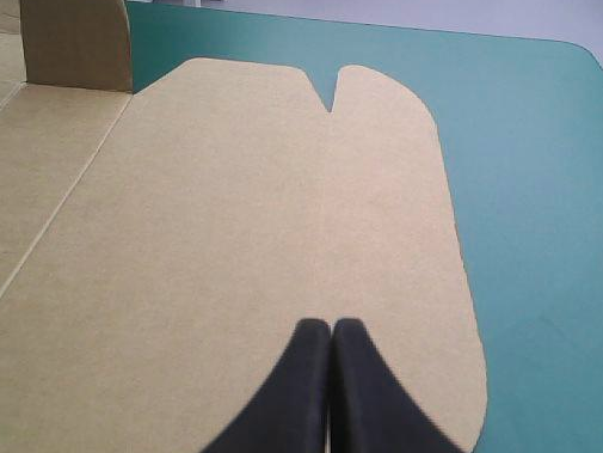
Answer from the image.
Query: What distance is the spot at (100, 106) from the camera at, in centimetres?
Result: 50.7 cm
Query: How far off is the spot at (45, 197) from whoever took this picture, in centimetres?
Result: 41.0 cm
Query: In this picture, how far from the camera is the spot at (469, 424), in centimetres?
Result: 30.6 cm
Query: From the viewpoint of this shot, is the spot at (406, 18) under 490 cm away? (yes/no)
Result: yes
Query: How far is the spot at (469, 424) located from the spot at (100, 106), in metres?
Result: 0.384 m
